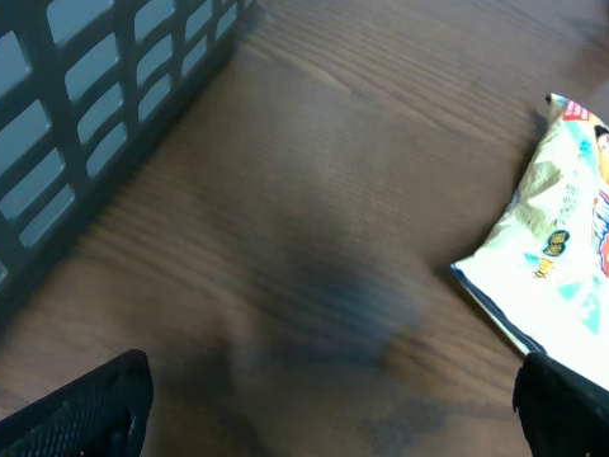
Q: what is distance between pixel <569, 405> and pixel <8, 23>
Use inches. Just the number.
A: 5.6
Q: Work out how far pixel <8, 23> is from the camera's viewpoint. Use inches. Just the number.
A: 3.9
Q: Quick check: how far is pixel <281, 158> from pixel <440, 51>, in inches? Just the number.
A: 7.6
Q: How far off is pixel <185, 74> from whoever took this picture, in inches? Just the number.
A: 8.5
